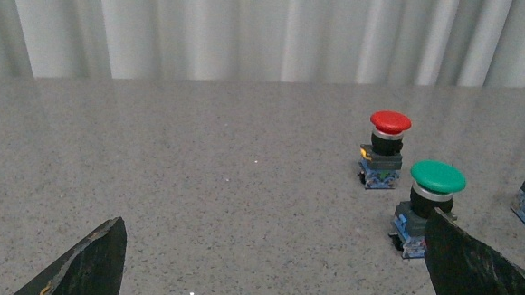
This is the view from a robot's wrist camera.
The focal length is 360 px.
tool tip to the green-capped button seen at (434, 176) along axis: 151mm
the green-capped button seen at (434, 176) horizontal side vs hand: right
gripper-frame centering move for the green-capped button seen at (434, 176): right by 143mm, down by 86mm
